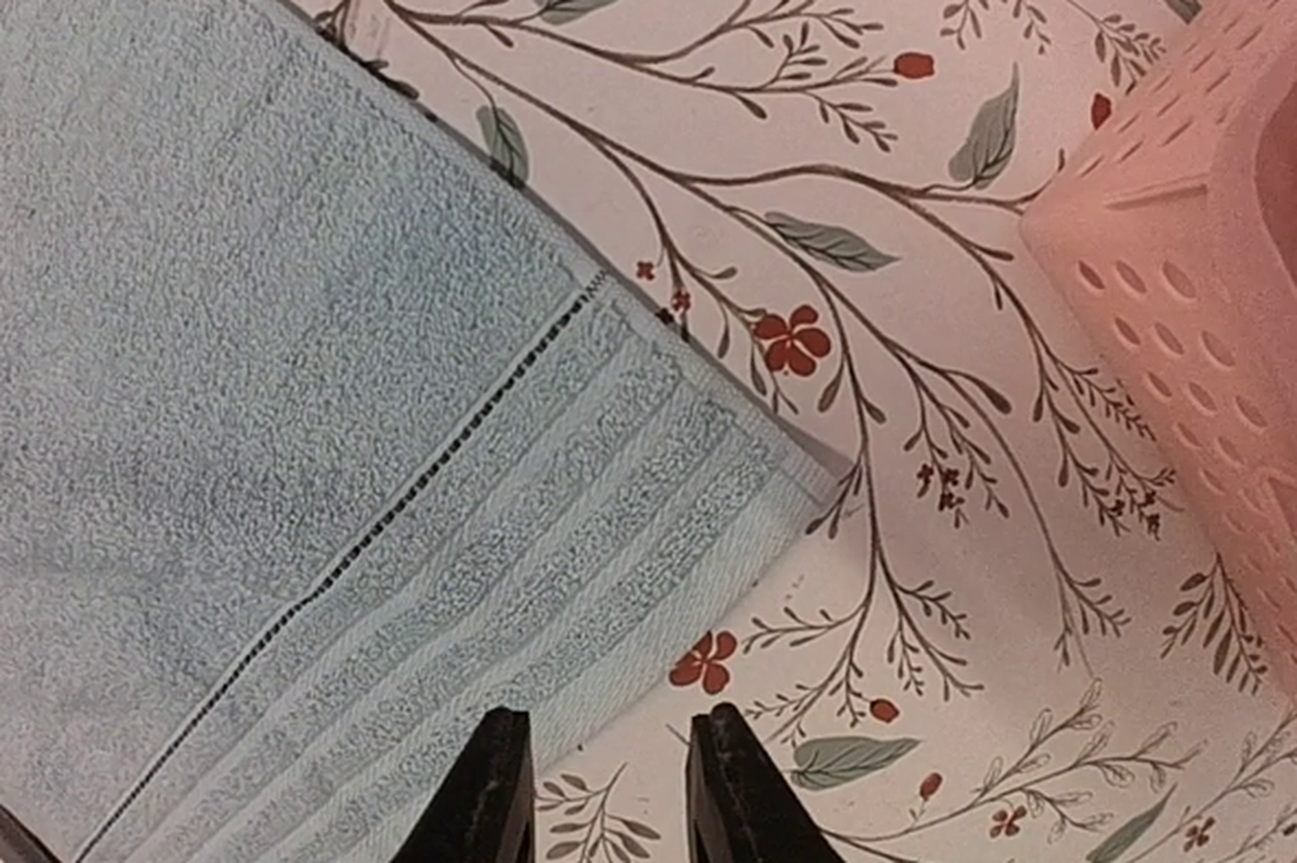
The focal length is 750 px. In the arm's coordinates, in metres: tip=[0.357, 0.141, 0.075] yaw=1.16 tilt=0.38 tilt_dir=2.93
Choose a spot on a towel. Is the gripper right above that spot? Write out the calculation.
Towel: at (301, 463)
Going straight down, the gripper lands at: (631, 570)
Gap right in the picture ≈ -0.078 m
Gap up in the picture ≈ 0.024 m
Picture right, in the arm's axes = (cos(yaw), sin(yaw)) = (cos(1.16), sin(1.16)) = (0.399, 0.917)
Picture up, in the arm's axes = (-sin(yaw), cos(yaw)) = (-0.917, 0.399)
Move = gap right * picture right + gap up * picture up = -0.078 * (0.399, 0.917) + 0.024 * (-0.917, 0.399) = (-0.053, -0.062) m
New position = tip + move = (0.357, 0.141) + (-0.053, -0.062) = (0.304, 0.079) m
Length of the move = sqrt((-0.053)^2 + (-0.062)^2) = 0.082 m
Lined up (within 0.02 m)? 0.082 >= 0.02, so no
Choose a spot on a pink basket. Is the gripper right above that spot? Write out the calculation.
Pink basket: at (1162, 233)
Going straight down, the gripper lands at: (631, 570)
Gap right in the picture ≈ 0.087 m
Gap up in the picture ≈ 0.069 m
Picture right, in the arm's axes = (cos(yaw), sin(yaw)) = (cos(1.16), sin(1.16)) = (0.399, 0.917)
Picture up, in the arm's axes = (-sin(yaw), cos(yaw)) = (-0.917, 0.399)
Move = gap right * picture right + gap up * picture up = 0.087 * (0.399, 0.917) + 0.069 * (-0.917, 0.399) = (-0.029, 0.107) m
New position = tip + move = (0.357, 0.141) + (-0.029, 0.107) = (0.328, 0.248) m
Length of the move = sqrt((-0.029)^2 + 0.107^2) = 0.111 m
Lined up (within 0.02 m)? 0.111 >= 0.02, so no
